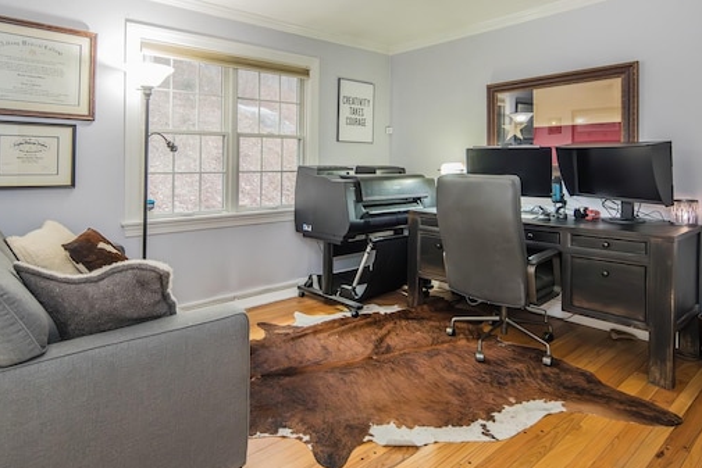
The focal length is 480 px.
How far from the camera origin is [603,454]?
2068mm

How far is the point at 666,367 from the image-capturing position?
8.73 feet

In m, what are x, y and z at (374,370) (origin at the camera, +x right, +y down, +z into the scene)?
(0.13, 0.77, 2.77)

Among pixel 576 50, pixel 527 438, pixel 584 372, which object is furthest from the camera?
pixel 576 50

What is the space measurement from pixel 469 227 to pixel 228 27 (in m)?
2.44

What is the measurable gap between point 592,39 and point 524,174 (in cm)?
105

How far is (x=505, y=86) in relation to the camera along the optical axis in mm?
3966

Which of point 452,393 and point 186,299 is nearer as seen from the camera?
point 452,393

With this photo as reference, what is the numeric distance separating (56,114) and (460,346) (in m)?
2.95

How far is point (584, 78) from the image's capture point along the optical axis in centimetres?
351

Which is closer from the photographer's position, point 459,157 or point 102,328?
point 102,328

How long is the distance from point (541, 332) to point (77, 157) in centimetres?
338

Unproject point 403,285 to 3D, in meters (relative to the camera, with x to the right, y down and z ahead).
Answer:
(0.47, 0.46, 4.43)

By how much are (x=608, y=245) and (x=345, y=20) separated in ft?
8.69

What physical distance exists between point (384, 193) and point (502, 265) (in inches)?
52.3

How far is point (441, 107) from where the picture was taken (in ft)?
14.8

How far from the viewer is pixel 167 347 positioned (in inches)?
58.6

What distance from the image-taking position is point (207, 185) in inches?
149

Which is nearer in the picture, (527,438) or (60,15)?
(527,438)

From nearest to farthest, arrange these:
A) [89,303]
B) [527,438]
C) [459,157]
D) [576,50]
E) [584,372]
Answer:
[89,303], [527,438], [584,372], [576,50], [459,157]

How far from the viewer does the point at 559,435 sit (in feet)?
7.25

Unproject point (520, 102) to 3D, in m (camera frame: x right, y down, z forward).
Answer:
(1.35, -1.06, 3.90)

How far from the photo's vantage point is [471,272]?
2.98 m
